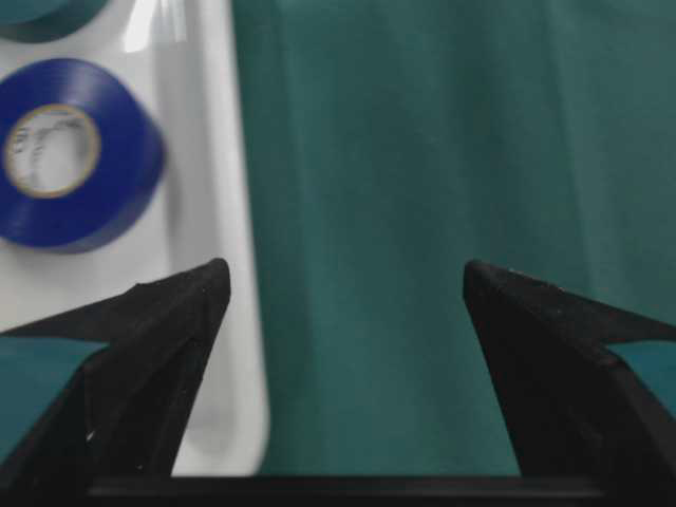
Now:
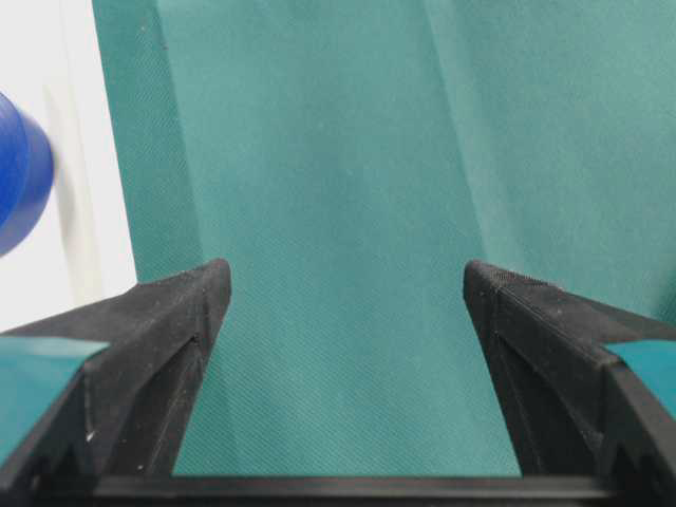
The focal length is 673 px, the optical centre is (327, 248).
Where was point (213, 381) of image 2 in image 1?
[310, 386]
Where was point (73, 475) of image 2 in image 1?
on the gripper
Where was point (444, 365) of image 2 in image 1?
hidden
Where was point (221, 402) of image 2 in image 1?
[316, 407]
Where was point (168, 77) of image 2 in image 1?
[279, 78]
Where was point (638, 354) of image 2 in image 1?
on the gripper
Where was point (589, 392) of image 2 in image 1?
on the gripper
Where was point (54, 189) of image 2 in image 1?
[160, 182]
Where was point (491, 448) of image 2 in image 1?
hidden
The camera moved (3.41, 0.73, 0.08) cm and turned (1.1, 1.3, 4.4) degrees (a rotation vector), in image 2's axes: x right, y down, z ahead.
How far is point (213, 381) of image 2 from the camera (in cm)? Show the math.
In image 1: (310, 386)
Lens distortion: small
Corrected for the turn = (310, 386) rotated by (-1.1, -1.3, -4.4) degrees = (306, 401)
Disparity in x = 306 - 213 = 93 px
Pixels from centre = 306 - 327 = -21 px
Depth = (focal length × move right - pixels from centre × move ahead) / disparity = (673 × 3.41 - (-21) × 0.08) / 93 = (2294.93 - (-1.68)) / 93 = 2296.61 / 93 = 24.7 cm
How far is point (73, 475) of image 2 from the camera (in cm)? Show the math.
In image 1: it moves with the camera, so can't triangulate
Depth ≈ 9.2 cm
